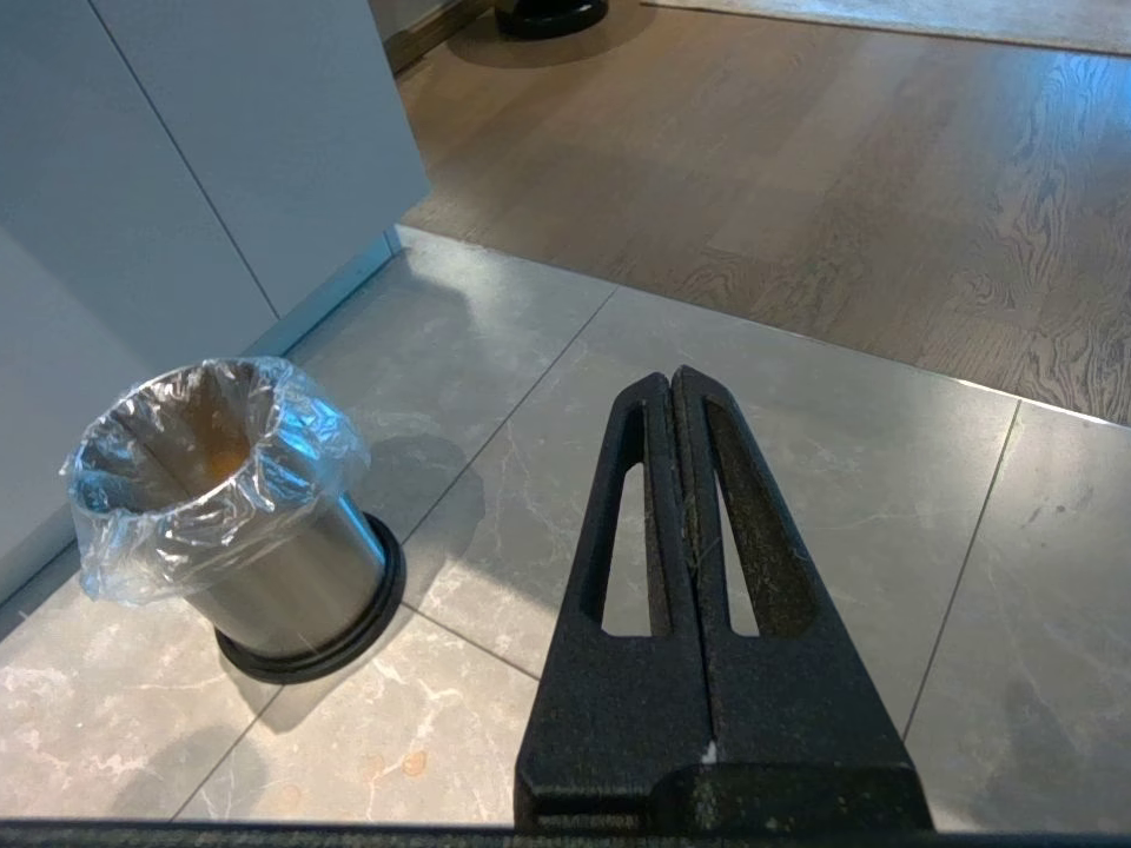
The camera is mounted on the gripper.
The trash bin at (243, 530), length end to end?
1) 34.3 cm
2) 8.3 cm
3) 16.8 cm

1

